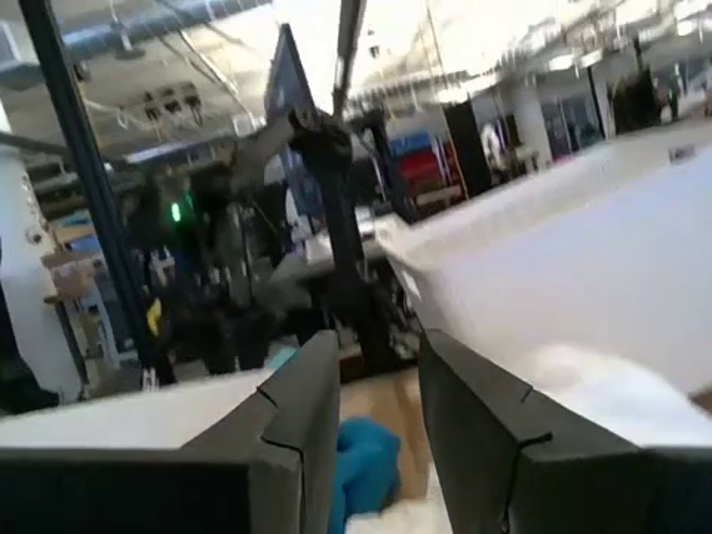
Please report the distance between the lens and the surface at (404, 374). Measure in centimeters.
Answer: Approximately 74.4 cm.
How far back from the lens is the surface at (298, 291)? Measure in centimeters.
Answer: About 49.1 cm from the camera.
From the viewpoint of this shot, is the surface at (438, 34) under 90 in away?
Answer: no
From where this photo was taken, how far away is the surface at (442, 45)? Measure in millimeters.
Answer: Roughly 5316 mm from the viewpoint.
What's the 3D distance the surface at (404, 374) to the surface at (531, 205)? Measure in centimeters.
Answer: It comes to 31.2 cm.
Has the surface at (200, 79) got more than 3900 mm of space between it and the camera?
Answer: yes
